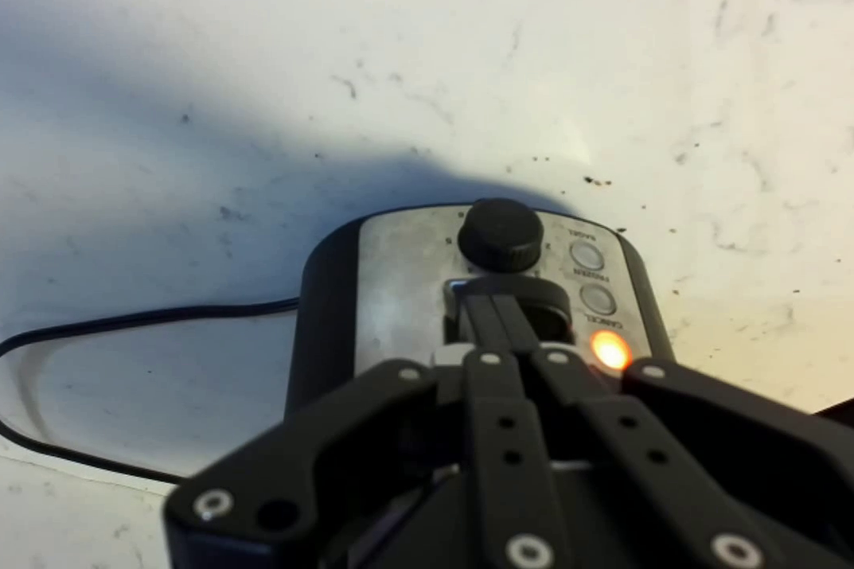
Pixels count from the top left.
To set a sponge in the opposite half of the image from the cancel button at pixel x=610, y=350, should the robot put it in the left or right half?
Left
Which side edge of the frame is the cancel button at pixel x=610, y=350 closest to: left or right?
Right
